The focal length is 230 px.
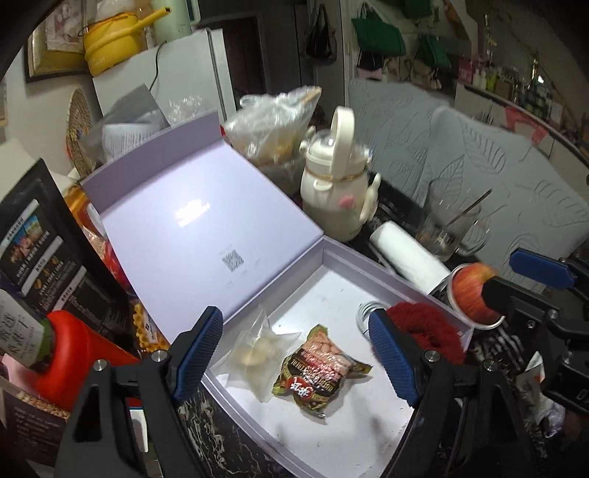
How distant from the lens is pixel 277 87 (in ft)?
9.345

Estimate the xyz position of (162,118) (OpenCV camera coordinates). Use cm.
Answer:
(-25.3, -25.2, 32.8)

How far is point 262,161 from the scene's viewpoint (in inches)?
13.50

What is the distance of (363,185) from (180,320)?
275 millimetres

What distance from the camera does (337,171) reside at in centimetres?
25.4

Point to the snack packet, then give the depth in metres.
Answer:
(320, 375), 0.186 metres

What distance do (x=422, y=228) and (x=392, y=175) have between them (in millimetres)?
455

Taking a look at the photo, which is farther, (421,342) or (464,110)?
(464,110)

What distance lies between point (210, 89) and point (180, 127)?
0.607 meters

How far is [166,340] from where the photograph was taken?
0.202 metres

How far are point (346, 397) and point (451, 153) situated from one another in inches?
19.92

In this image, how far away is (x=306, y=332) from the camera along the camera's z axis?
0.259 m

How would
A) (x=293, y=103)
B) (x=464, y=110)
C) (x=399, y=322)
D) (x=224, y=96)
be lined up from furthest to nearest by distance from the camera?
(x=464, y=110) → (x=224, y=96) → (x=293, y=103) → (x=399, y=322)

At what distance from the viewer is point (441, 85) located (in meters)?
1.499

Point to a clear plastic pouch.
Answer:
[258,353]

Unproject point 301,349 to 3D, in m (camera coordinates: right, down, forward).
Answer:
(0.008, 0.102, 0.211)

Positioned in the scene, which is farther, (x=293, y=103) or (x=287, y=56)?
(x=287, y=56)

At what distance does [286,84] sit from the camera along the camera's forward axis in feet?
8.718

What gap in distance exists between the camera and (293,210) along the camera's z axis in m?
0.294
